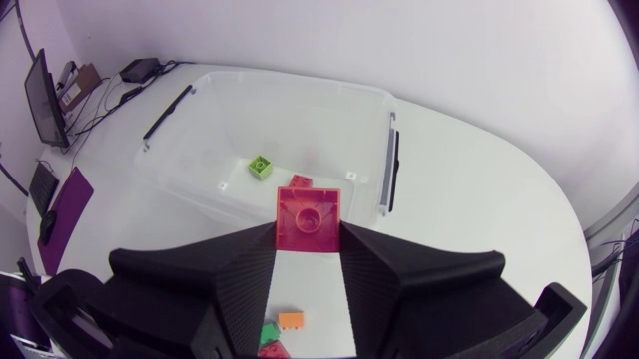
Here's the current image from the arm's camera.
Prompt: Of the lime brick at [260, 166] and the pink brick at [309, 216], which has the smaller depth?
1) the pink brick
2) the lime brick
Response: 1

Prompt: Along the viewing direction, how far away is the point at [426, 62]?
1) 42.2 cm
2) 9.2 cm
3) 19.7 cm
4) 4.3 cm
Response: 1

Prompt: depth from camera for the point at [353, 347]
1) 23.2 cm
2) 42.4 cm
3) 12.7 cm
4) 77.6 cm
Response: 1

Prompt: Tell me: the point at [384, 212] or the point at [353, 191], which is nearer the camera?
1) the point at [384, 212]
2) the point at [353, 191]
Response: 1

